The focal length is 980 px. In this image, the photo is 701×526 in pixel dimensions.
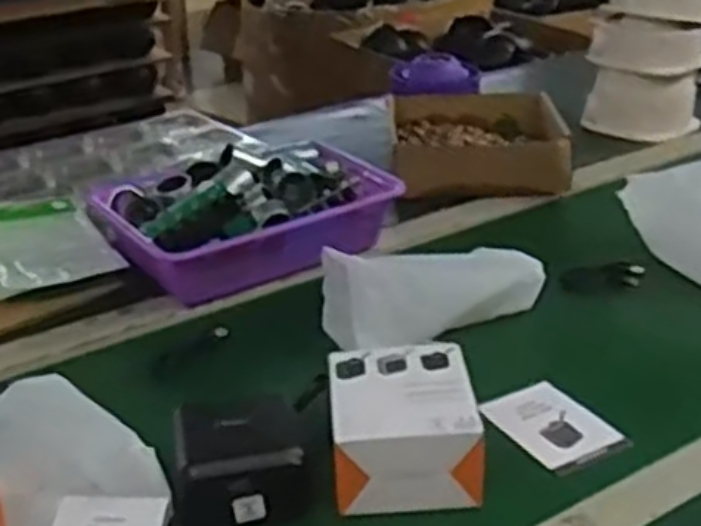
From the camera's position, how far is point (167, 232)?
2.985 feet

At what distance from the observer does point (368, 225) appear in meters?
1.014

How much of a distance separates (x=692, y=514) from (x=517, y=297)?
282 mm

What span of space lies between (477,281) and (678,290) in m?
0.212

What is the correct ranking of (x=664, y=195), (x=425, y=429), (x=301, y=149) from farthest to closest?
(x=301, y=149) → (x=664, y=195) → (x=425, y=429)

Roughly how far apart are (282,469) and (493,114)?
2.557 feet

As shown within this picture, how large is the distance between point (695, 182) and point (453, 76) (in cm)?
55.7

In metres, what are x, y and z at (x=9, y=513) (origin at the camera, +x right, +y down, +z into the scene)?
(-0.228, 0.167, 0.656)

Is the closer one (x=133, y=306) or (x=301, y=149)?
(x=133, y=306)

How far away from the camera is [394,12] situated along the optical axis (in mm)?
2461

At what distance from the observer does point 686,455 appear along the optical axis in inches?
27.85

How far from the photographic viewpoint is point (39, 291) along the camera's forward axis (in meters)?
0.941

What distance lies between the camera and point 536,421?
75.5 centimetres

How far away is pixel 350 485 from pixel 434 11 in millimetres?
2042

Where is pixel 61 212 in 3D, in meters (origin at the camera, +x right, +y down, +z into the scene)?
(-0.314, -0.055, 1.063)

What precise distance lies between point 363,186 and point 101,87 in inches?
71.99

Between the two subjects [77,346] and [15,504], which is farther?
[77,346]

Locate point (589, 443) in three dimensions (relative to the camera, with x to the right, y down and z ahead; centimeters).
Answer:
(17.8, 13.5, 73.4)

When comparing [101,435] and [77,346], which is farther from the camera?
[77,346]

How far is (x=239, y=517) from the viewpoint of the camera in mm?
656

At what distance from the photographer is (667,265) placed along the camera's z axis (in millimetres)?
955

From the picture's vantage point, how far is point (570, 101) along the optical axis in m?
1.661

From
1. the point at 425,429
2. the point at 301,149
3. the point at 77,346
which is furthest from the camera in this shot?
the point at 301,149
